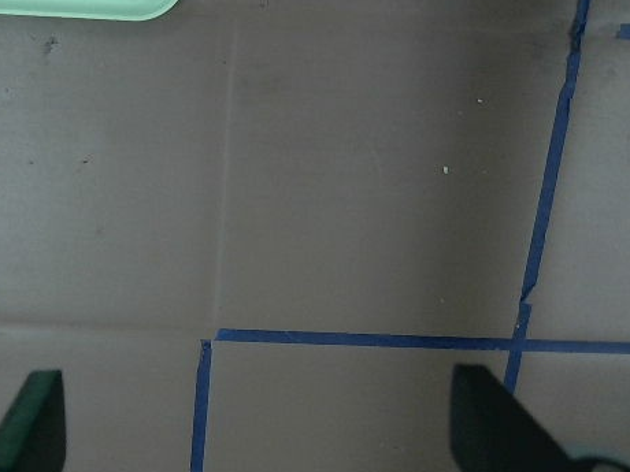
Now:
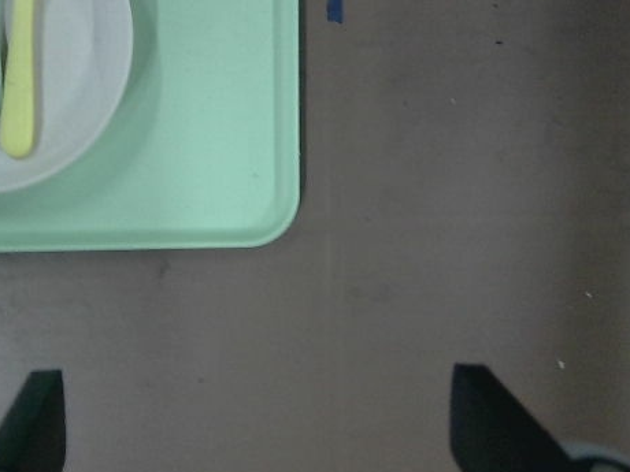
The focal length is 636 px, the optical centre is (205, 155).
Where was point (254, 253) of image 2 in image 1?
[144, 34]
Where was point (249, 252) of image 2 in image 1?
[140, 32]
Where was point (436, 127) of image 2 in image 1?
out of view
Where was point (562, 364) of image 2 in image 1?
[446, 169]
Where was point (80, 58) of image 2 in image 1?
out of view
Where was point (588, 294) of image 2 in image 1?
[480, 101]
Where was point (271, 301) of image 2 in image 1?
[160, 85]
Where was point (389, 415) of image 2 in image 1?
[273, 210]
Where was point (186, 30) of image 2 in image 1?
out of view
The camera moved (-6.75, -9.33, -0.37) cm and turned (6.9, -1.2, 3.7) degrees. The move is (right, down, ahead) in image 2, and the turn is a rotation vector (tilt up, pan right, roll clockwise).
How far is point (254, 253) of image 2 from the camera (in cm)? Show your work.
Same point in image 1: (144, 34)
Lens distortion: small
Corrected for the turn = (144, 34) rotated by (-6.9, 1.2, -3.7) degrees = (153, 116)
Shift in y = 116 - 253 = -137 px
Pixels from centre = 116 - 155 = -39 px
Depth = (focal length * move down - pixels from centre * move ahead) / shift = (636 * (-9.33) - (-39) * (-0.37)) / (-137) = (-5933.88 - 14.43) / (-137) = -5948.31 / (-137) = 43.4 cm
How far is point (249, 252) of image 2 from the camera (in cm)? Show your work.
Same point in image 1: (140, 32)
Lens distortion: small
Corrected for the turn = (140, 32) rotated by (-6.9, 1.2, -3.7) degrees = (149, 114)
Shift in y = 114 - 252 = -138 px
Pixels from centre = 114 - 155 = -41 px
Depth = (focal length * move down - pixels from centre * move ahead) / shift = (636 * (-9.33) - (-41) * (-0.37)) / (-138) = (-5933.88 - 15.17) / (-138) = -5949.05 / (-138) = 43.1 cm
